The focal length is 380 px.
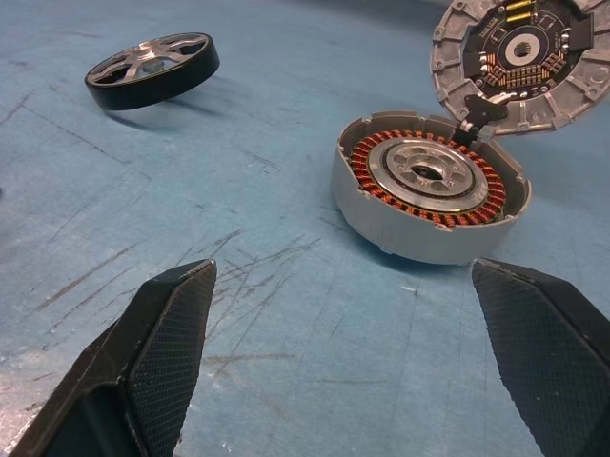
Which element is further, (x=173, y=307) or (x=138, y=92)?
(x=138, y=92)

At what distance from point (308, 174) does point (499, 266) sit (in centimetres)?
14.6

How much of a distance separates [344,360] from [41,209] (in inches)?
6.42

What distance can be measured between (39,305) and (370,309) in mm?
137

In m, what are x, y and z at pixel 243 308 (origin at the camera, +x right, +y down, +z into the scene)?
(-0.024, 0.034, 0.159)

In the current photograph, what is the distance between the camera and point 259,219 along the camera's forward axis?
7.69 inches

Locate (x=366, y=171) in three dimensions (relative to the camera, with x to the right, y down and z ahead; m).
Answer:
(0.034, -0.029, 0.190)

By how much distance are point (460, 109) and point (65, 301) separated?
225mm

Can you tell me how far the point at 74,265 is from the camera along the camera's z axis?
0.542ft

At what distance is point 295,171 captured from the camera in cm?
22.6

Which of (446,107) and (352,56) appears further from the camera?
(352,56)

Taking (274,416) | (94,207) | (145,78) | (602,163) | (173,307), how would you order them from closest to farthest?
(173,307) → (274,416) → (94,207) → (145,78) → (602,163)

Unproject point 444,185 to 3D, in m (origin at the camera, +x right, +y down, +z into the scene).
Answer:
(0.072, -0.022, 0.185)

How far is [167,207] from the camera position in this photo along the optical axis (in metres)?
0.20

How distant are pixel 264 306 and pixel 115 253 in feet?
0.24

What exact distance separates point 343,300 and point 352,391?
40 millimetres

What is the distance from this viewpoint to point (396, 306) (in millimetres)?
169

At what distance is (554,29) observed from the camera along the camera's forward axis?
0.21 metres

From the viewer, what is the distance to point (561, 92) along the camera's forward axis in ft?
0.68

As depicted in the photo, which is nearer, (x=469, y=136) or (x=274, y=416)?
(x=274, y=416)

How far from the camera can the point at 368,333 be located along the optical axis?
0.517 ft

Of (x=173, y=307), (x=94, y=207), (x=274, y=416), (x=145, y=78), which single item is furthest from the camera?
(x=145, y=78)

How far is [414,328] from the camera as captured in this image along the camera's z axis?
0.532ft
